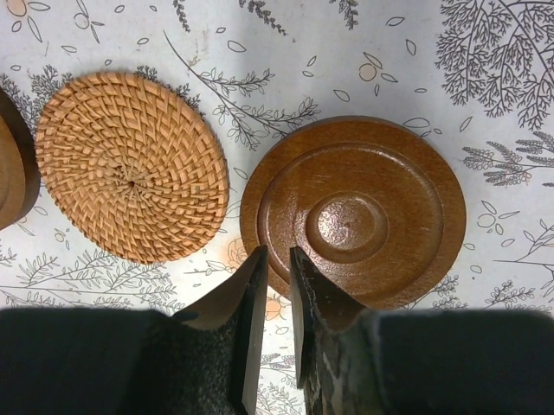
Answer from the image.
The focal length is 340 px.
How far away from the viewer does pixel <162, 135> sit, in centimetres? 16.6 centimetres
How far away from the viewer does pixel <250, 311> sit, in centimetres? 8.0 centimetres
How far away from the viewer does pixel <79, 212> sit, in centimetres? 19.3 centimetres
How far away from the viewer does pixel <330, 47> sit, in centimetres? 14.4 centimetres
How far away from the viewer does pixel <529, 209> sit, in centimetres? 16.2 centimetres
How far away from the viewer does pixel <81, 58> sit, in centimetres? 16.0 centimetres
